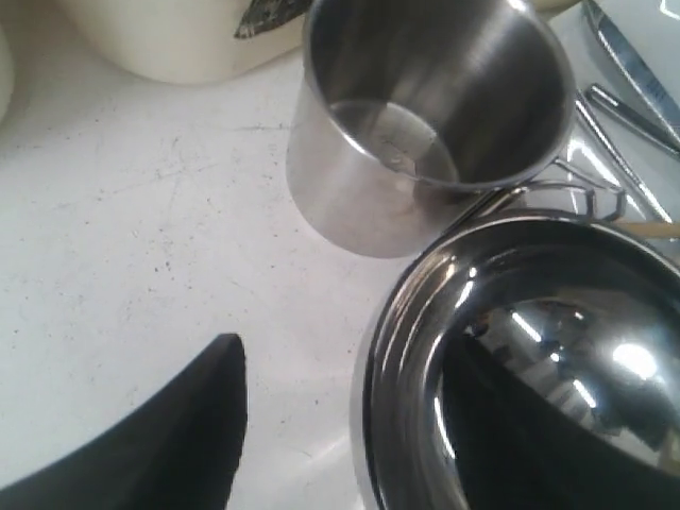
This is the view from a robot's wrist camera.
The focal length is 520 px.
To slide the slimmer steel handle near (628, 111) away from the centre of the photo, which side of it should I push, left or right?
left
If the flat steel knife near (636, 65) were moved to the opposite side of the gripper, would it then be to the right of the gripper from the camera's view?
no
